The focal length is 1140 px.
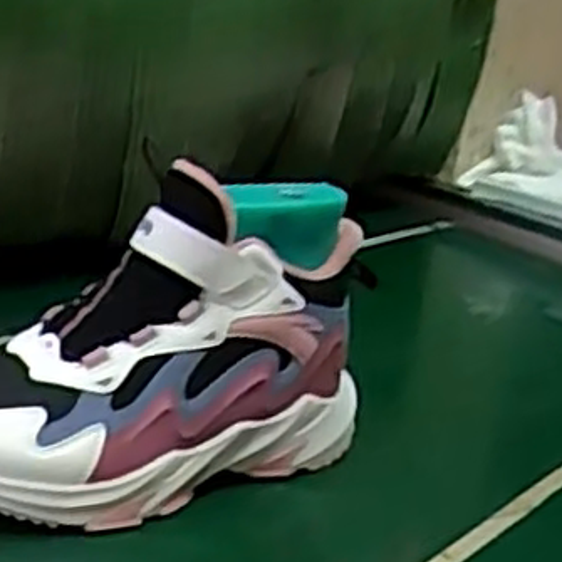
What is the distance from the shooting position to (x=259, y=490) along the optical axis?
1.973ft

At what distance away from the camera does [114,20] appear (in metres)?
0.754

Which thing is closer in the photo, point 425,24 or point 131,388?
point 131,388

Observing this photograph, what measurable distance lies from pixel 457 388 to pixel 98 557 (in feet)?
2.295

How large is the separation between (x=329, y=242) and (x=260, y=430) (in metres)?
0.106

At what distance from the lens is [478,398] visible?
1179 mm

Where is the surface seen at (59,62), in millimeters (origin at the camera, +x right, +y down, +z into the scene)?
(-142, -139, 731)

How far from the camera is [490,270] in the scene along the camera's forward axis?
111.8 centimetres

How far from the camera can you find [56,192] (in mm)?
790

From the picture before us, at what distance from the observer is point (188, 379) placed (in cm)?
56.3

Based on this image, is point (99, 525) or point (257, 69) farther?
point (257, 69)

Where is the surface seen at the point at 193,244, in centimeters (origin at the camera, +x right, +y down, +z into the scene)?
(-4.3, -1.8, 56.1)

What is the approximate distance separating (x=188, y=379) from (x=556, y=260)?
1.948ft

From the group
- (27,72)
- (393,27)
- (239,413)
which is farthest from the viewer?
(393,27)

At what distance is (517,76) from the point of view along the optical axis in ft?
3.848

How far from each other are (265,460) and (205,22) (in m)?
0.347

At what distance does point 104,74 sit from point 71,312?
0.823 ft

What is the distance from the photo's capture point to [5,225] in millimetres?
774

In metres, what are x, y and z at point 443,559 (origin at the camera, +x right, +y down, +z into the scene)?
(0.081, 0.138, 0.567)

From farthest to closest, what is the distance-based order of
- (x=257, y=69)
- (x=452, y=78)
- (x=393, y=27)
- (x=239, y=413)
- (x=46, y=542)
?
(x=452, y=78) > (x=393, y=27) > (x=257, y=69) > (x=239, y=413) > (x=46, y=542)

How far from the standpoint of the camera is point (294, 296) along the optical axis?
1.930 feet

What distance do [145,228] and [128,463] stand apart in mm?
117

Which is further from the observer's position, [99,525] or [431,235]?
[431,235]
